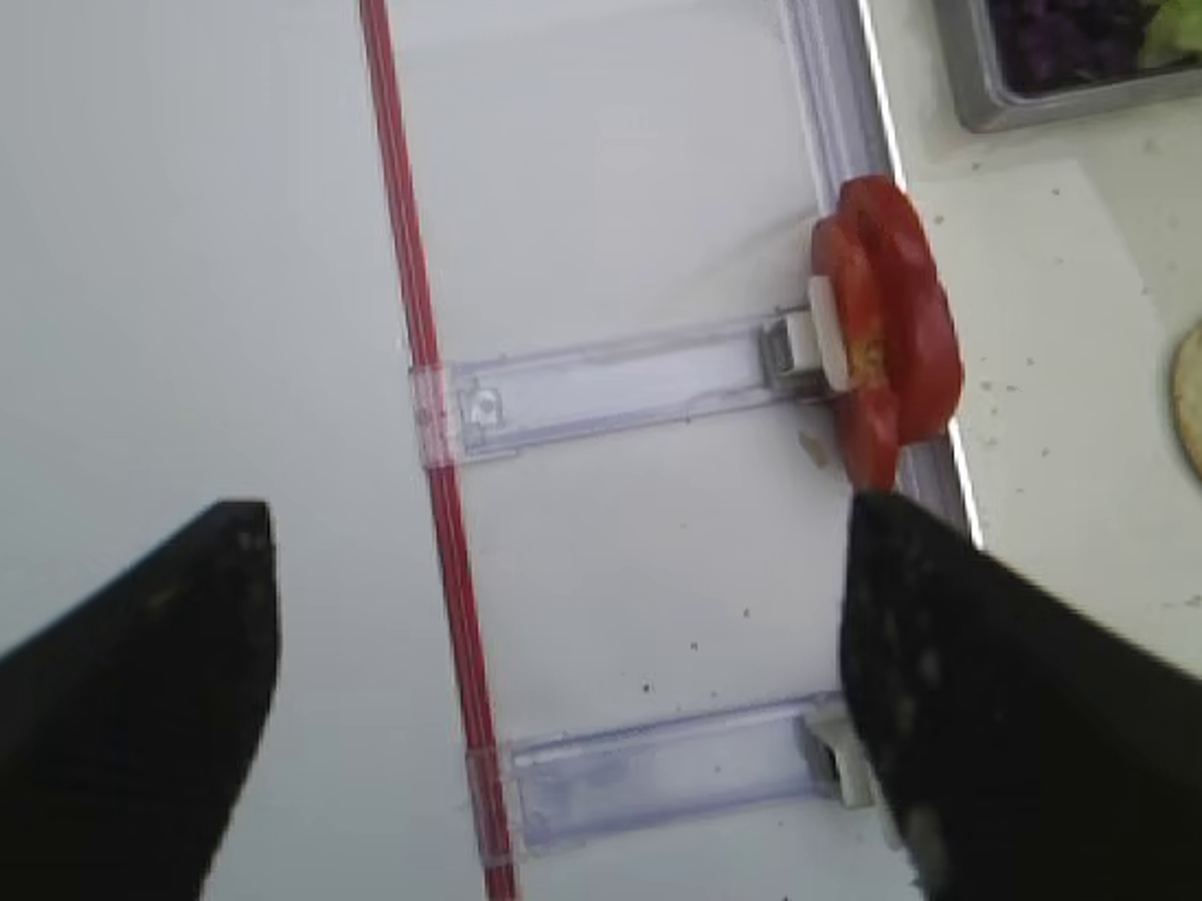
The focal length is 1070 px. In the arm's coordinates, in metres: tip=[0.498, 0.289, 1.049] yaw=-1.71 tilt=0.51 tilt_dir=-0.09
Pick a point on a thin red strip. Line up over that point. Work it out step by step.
Thin red strip: at (470, 669)
Where the gripper would land: (570, 499)
Offset right in the image ~ -0.037 m
Offset up in the image ~ -0.062 m
Image right, in the arm's axes = (cos(yaw), sin(yaw)) = (cos(-1.71), sin(-1.71)) = (-0.139, -0.990)
Image up, in the arm's axes = (-sin(yaw), cos(yaw)) = (0.990, -0.139)
Move = offset right * image right + offset up * image up = -0.037 * (-0.139, -0.990) + (-0.062) * (0.990, -0.139) = (-0.056, 0.045) m
New position = tip + move = (0.498, 0.289) + (-0.056, 0.045) = (0.442, 0.334) m
Length of the move = sqrt((-0.056)**2 + 0.045**2) = 0.072 m
Lined up before moving (within 0.02 m)? 0.072 >= 0.02, so no
